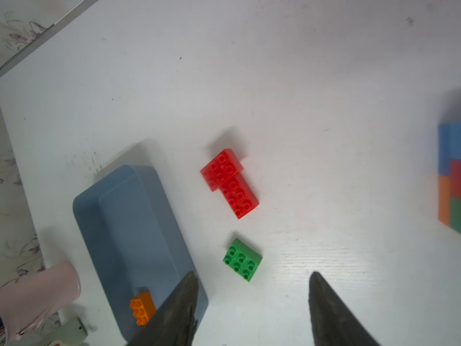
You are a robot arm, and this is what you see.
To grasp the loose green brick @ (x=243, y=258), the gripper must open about 47 mm.
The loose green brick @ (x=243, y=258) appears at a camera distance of 270 mm.
